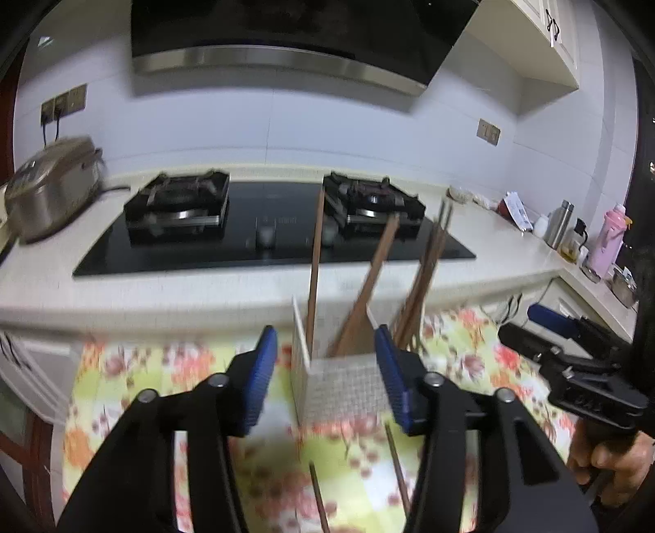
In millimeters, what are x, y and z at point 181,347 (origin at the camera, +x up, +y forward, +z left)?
(-116, 322, 218)

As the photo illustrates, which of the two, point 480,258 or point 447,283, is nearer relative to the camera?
point 447,283

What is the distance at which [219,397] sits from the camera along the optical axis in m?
0.073

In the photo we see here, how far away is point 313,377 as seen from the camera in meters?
0.186

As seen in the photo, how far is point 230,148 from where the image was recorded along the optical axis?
2.275 feet

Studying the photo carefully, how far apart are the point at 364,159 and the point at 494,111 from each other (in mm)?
758

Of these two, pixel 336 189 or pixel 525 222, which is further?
pixel 525 222

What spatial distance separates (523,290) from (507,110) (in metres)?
0.949

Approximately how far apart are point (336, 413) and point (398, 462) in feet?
0.349

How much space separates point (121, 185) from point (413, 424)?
94.2cm

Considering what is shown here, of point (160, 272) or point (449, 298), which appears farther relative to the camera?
point (449, 298)

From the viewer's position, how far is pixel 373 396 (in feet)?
0.783

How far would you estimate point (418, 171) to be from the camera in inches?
36.76

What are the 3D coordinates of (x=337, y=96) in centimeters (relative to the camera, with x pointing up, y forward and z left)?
(56.8, 68.8, -3.5)

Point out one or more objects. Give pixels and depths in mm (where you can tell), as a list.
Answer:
- white perforated utensil holder [342,383]: 203 mm
- rice cooker [53,185]
- pink flask [609,237]
- black gas hob [266,229]: 373 mm
- floral tablecloth [123,376]: 250 mm
- white counter [204,287]: 302 mm

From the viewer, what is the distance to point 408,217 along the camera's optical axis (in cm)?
58.1

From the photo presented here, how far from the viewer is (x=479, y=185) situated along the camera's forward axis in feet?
3.500

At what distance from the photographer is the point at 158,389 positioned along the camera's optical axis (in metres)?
0.256
